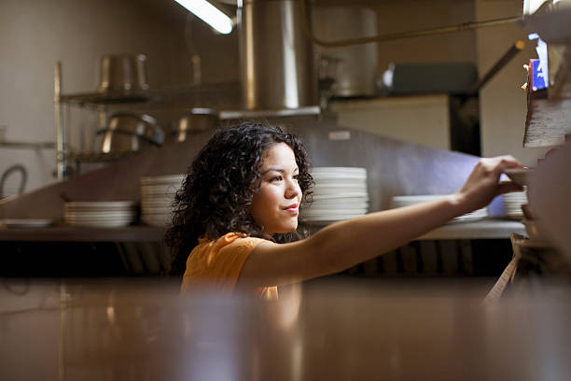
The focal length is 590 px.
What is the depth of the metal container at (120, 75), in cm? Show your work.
Edge pixels: (99, 73), (145, 73)
True size ≈ 28.2 cm
Apparent size = 145 - 99 = 46 px
Distance from the camera = focal length × true size / apparent size = 590 × 28.2 / 46 = 361.7 cm
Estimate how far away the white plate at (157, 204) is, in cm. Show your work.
Edge pixels: (141, 202), (172, 205)
True size ≈ 11.4 cm
Apparent size = √((172 - 141)² + (205 - 202)²) = 31 px
Distance from the camera = focal length × true size / apparent size = 590 × 11.4 / 31 = 217.0 cm
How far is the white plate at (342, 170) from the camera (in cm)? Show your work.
Edge pixels: (311, 169), (366, 170)
True size ≈ 17.8 cm
Apparent size = √((366 - 311)² + (170 - 169)²) = 55 px
Distance from the camera = focal length × true size / apparent size = 590 × 17.8 / 55 = 190.9 cm
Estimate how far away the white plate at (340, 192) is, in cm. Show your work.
Edge pixels: (313, 192), (367, 192)
True size ≈ 17.4 cm
Apparent size = 367 - 313 = 54 px
Distance from the camera = focal length × true size / apparent size = 590 × 17.4 / 54 = 190.1 cm
